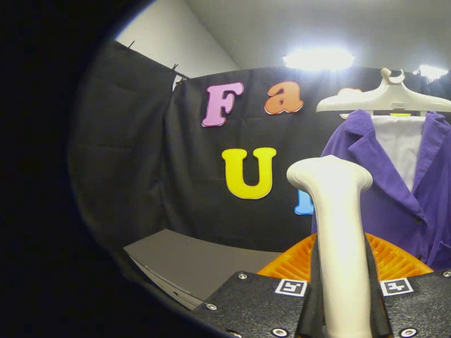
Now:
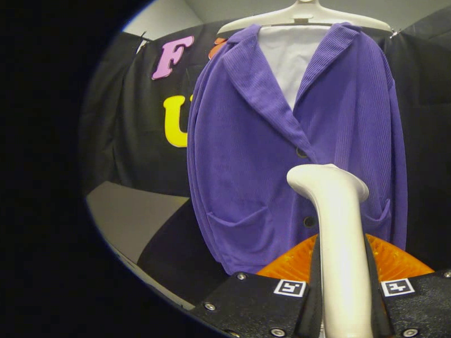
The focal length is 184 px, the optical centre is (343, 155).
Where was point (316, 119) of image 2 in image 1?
[427, 196]
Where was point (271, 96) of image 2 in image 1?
[400, 184]
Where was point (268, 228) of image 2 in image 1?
hidden
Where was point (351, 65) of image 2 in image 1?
[445, 155]
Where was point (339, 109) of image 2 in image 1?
[439, 188]
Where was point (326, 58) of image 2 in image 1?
[431, 153]
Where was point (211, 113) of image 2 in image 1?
hidden
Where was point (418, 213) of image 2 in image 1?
out of view
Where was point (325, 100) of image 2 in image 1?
[432, 183]
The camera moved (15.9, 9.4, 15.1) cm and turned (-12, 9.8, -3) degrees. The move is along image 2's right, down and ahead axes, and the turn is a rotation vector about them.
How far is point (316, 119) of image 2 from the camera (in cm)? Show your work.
Match in image 1: (427, 196)
Lens distortion: too large to triangulate
Estimated depth: about 27.1 cm
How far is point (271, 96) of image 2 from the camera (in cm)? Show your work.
Match in image 1: (400, 184)
Lens distortion: too large to triangulate
Estimated depth: about 24.3 cm
